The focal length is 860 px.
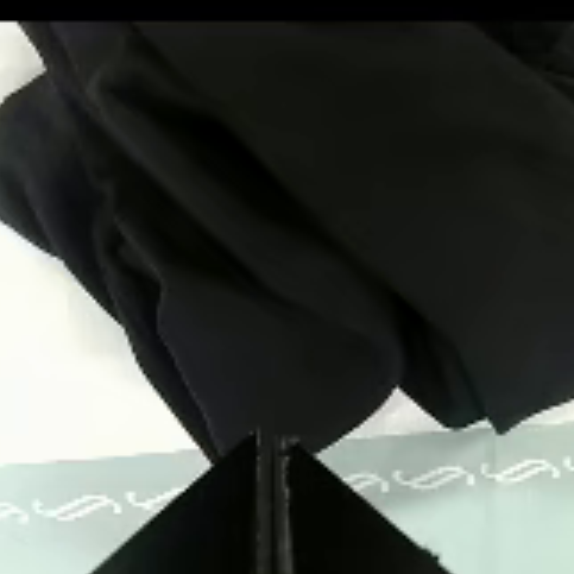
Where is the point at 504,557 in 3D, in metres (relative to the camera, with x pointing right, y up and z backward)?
(0.088, -0.110, -0.341)

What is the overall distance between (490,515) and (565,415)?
50mm

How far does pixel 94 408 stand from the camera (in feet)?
1.055

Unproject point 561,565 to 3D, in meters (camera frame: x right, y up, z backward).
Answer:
(0.112, -0.113, -0.343)

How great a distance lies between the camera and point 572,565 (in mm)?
343

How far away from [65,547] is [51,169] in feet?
0.470

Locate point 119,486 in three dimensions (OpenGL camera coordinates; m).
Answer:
(-0.064, -0.076, -0.324)

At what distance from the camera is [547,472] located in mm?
340

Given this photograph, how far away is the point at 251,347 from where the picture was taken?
0.289m

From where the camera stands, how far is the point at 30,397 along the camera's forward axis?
1.048ft

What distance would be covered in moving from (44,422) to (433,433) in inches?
5.90

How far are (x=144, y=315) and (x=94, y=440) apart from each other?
0.191 ft

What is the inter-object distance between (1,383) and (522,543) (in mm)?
214

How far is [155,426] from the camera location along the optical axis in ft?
1.064

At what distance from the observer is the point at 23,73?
1.023 ft

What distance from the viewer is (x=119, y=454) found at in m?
0.324

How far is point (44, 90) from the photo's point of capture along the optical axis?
0.972 ft
